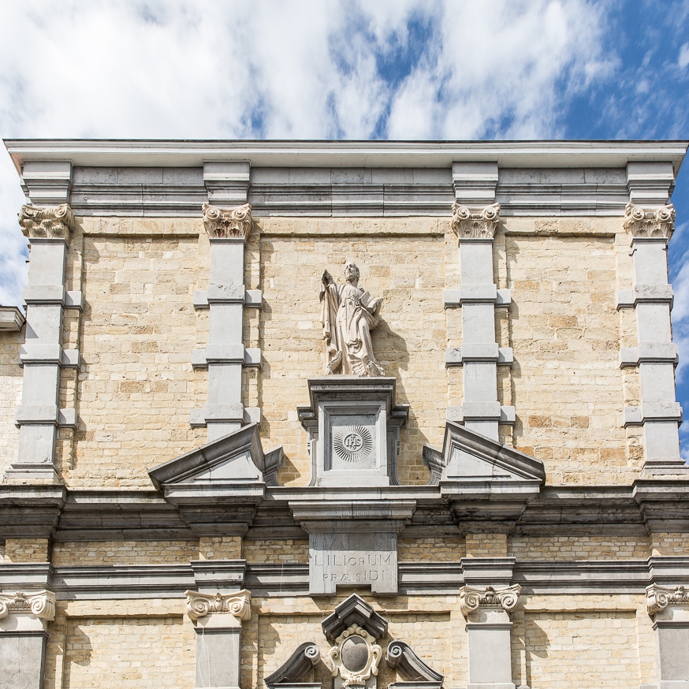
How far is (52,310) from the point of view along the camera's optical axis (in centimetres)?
1710

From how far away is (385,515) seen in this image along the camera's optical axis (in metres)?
15.7

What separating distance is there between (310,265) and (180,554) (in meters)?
4.40

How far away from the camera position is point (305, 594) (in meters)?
15.6

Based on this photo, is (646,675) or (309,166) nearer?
(646,675)

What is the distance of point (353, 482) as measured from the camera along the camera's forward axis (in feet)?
52.3

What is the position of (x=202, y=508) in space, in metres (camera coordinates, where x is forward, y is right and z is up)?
(15.69, -1.75, -2.02)

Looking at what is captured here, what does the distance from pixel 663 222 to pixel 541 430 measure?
346 centimetres

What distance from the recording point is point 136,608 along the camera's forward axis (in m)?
15.6

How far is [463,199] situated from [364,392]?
11.1 feet

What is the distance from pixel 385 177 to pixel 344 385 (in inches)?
136

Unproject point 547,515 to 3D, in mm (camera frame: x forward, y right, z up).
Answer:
(15937, 2547, -2151)

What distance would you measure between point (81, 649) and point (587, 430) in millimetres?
7009

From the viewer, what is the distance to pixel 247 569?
15.7 meters

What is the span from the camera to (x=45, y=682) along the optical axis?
50.1 ft

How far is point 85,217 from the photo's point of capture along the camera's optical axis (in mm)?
17835

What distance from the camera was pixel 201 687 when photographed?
592 inches

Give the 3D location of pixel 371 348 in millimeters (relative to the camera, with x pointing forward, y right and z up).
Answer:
(16842, 360, -47)

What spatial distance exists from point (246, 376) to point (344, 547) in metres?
2.71
